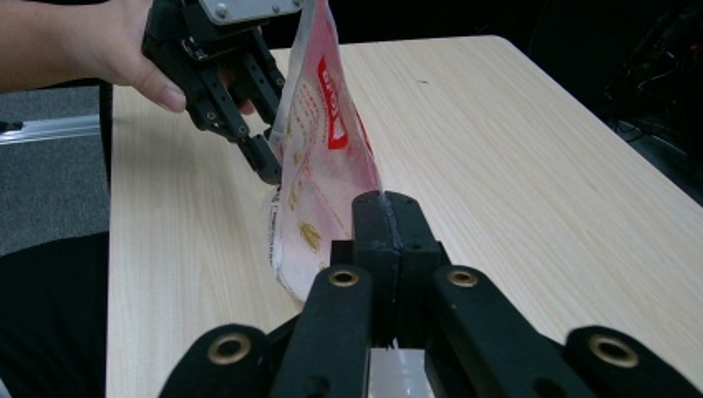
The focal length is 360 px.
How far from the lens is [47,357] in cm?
29.6

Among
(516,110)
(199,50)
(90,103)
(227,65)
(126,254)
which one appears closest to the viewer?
(199,50)

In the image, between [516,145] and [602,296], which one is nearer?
[602,296]

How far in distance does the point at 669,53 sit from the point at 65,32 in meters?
2.005

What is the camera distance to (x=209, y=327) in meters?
0.259

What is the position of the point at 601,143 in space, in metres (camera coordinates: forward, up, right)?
(0.464, 0.072, 0.325)

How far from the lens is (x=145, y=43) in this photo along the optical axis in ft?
0.739

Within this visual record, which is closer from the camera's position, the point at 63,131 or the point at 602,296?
the point at 602,296

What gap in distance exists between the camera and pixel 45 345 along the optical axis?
0.981 feet

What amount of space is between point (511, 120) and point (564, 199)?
0.434 ft

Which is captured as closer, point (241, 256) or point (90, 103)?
point (241, 256)

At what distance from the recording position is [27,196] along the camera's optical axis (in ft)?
3.259

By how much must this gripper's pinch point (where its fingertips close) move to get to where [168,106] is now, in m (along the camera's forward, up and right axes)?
(0.127, 0.068, -0.131)

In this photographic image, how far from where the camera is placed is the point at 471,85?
0.509 metres

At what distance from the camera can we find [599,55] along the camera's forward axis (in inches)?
50.95

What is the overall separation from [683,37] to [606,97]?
0.359 m

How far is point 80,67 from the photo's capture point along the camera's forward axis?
0.257 metres

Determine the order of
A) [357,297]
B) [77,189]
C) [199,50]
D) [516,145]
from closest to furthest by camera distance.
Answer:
1. [357,297]
2. [199,50]
3. [516,145]
4. [77,189]

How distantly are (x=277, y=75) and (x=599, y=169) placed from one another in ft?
1.283

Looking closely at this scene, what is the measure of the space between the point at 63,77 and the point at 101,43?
6.9cm

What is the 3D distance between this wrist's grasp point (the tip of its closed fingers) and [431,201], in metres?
0.260

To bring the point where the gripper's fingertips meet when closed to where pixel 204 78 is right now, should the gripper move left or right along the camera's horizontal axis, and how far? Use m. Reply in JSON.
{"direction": "left", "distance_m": 0.104}

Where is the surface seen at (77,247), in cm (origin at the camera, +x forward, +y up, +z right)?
(36.3, -5.0, -27.8)

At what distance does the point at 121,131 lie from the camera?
36.9 cm

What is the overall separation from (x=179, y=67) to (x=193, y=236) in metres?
0.141

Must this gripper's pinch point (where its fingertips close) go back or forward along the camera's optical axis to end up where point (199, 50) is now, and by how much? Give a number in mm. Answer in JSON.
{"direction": "forward", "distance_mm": 113}

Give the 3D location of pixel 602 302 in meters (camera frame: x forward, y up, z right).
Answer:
(0.315, -0.092, 0.222)
